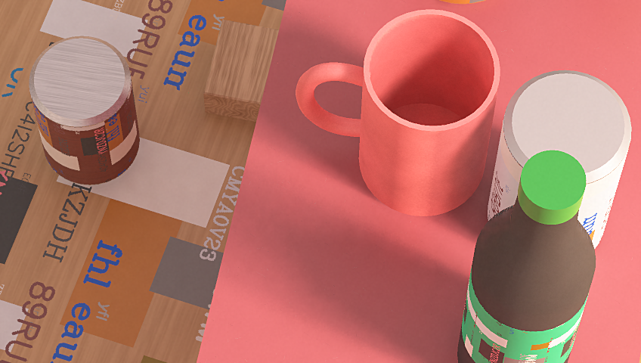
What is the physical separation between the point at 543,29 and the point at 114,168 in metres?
0.498

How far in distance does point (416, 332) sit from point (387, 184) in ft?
0.272

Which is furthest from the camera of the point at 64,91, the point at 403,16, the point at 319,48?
the point at 64,91

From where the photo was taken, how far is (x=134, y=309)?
173.5cm

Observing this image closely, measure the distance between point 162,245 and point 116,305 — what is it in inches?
2.31

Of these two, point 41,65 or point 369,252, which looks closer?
point 369,252

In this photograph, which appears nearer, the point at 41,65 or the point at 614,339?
the point at 614,339

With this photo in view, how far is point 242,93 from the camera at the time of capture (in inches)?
69.78

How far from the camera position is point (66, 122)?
5.511 feet

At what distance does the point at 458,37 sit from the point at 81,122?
19.47 inches

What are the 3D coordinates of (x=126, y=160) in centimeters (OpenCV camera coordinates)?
(-14.7, -1.6, 176.5)

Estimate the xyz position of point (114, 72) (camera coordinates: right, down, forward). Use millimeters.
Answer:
(-150, -79, 1694)

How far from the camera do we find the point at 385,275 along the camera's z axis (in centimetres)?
129.3

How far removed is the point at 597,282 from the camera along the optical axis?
1293 millimetres

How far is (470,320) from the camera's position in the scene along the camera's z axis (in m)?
1.198

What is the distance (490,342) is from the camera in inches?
46.86

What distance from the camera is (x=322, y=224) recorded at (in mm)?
1306
